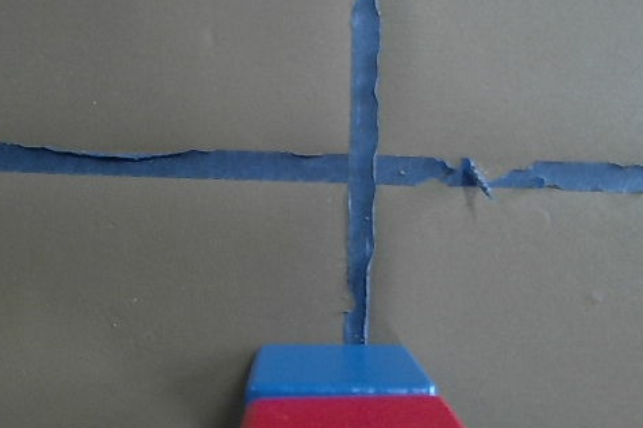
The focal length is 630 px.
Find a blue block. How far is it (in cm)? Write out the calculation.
Pixel: (288, 370)
Edges: (252, 373), (421, 367)
Span in the image = √((421 - 252)² + (373 - 367)²) = 169 px
True span ≈ 4.8 cm
Distance = focal length × true span / span in the image = 630 × 4.8 / 169 = 17.9 cm
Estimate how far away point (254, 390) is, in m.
0.160
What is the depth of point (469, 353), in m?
0.211
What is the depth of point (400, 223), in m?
0.212
